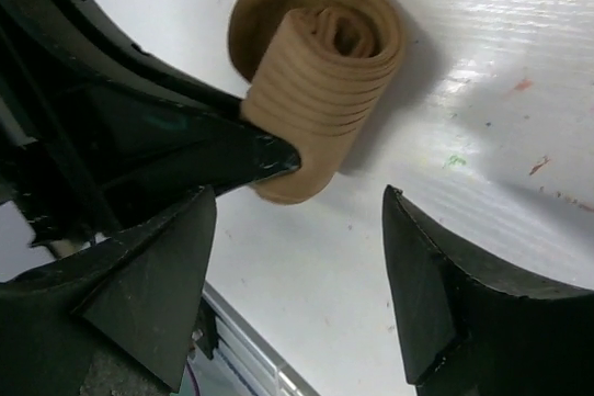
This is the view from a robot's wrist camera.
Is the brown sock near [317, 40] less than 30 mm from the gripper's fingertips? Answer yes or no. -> no
